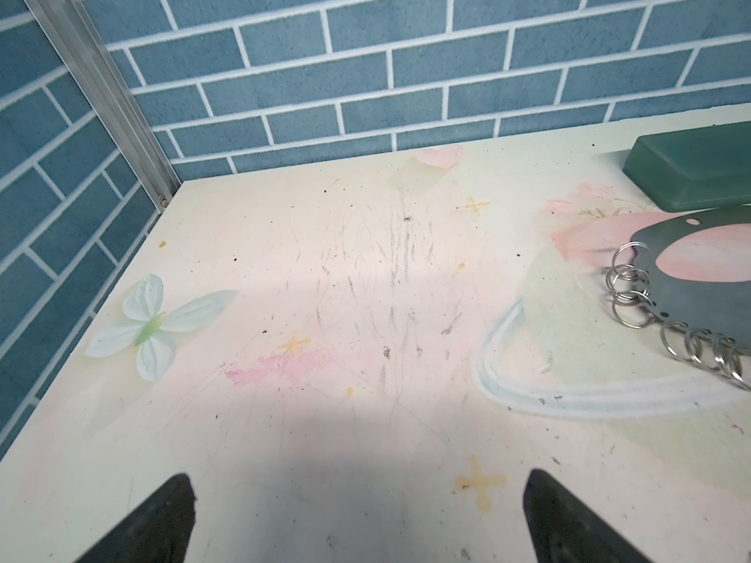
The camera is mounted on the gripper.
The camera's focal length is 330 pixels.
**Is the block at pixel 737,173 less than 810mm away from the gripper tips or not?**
yes

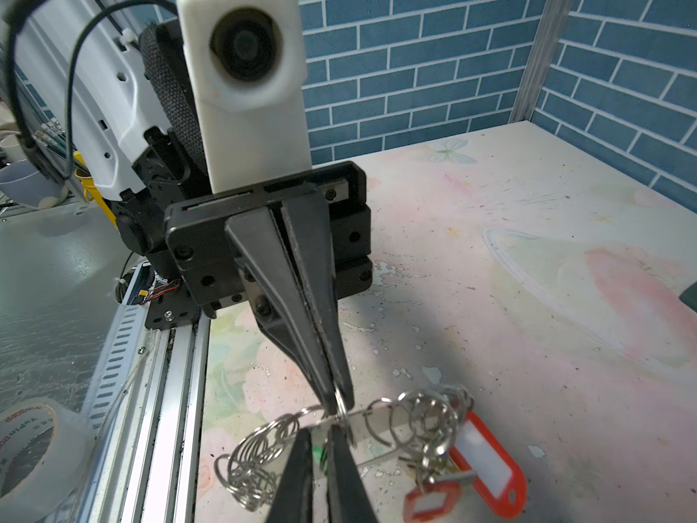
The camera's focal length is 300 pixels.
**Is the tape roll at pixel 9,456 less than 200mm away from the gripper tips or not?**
no

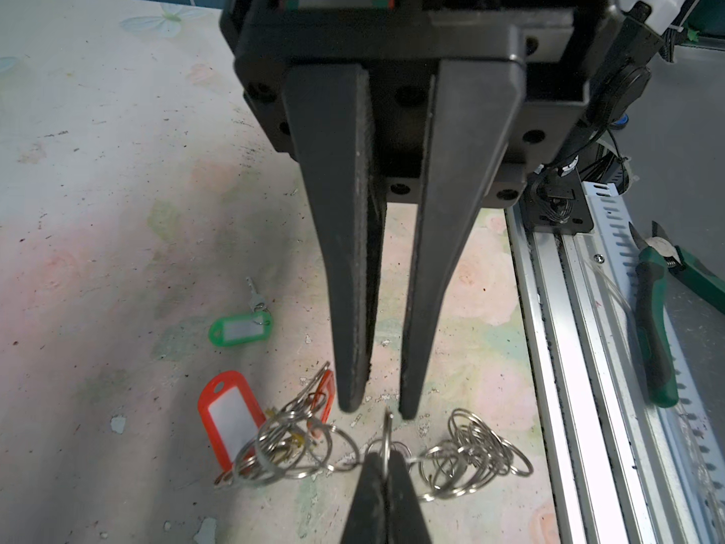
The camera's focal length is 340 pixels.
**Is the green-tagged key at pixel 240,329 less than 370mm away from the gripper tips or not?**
yes

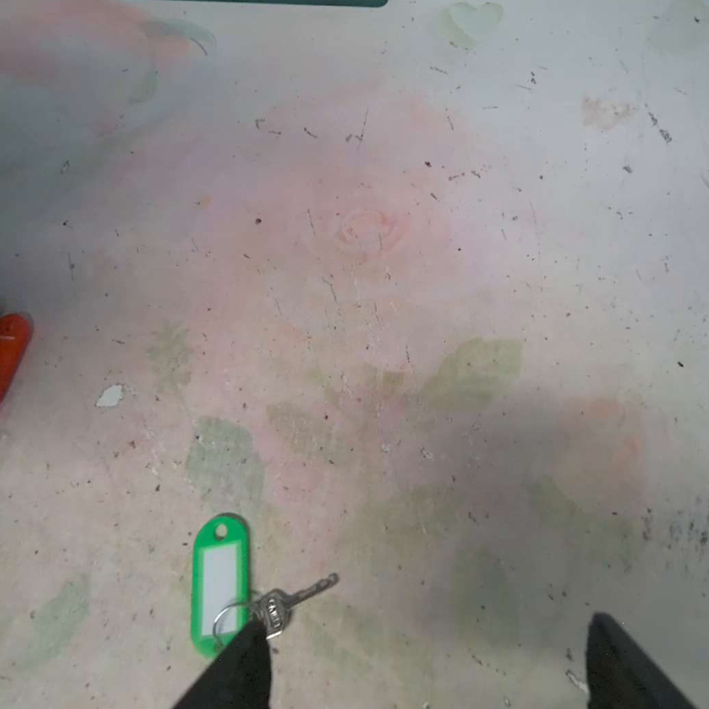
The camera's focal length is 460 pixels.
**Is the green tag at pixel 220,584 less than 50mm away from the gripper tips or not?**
no

